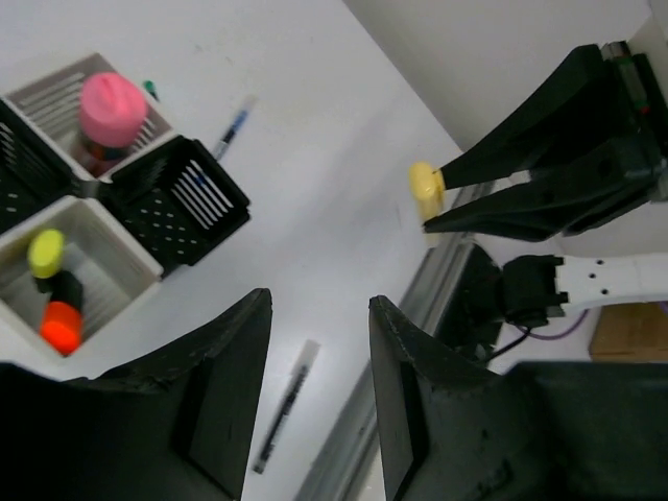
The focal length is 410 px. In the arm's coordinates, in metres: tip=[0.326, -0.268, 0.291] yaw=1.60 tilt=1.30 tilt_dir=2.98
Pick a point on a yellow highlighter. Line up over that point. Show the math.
Yellow highlighter: pixel (47, 254)
Where the gripper would land: (153, 362)
Gap right in the image: about -0.092 m
Gap up in the image: about 0.051 m
Image right, in the arm's axes = (cos(yaw), sin(yaw)) = (cos(1.60), sin(1.60)) = (-0.029, 1.000)
Image up, in the arm's axes = (-sin(yaw), cos(yaw)) = (-1.000, -0.029)
Move = gap right * image right + gap up * image up = -0.092 * (-0.029, 1.000) + 0.051 * (-1.000, -0.029) = (-0.048, -0.093) m
Target = tip + move = (0.326, -0.268) + (-0.048, -0.093) = (0.278, -0.361) m
Distance to move = sqrt((-0.048)^2 + (-0.093)^2) = 0.105 m
Lined up already (within 0.02 m)? 0.105 >= 0.02, so no
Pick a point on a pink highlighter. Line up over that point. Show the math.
Pink highlighter: pixel (113, 104)
Where the gripper would land: (153, 362)
Gap right in the image: about -0.077 m
Gap up in the image: about 0.151 m
Image right, in the arm's axes = (cos(yaw), sin(yaw)) = (cos(1.60), sin(1.60)) = (-0.029, 1.000)
Image up, in the arm's axes = (-sin(yaw), cos(yaw)) = (-1.000, -0.029)
Move = gap right * image right + gap up * image up = -0.077 * (-0.029, 1.000) + 0.151 * (-1.000, -0.029) = (-0.149, -0.081) m
Target = tip + move = (0.326, -0.268) + (-0.149, -0.081) = (0.177, -0.349) m
Distance to move = sqrt((-0.149)^2 + (-0.081)^2) = 0.170 m
Lined up already (within 0.02 m)? 0.170 >= 0.02, so no
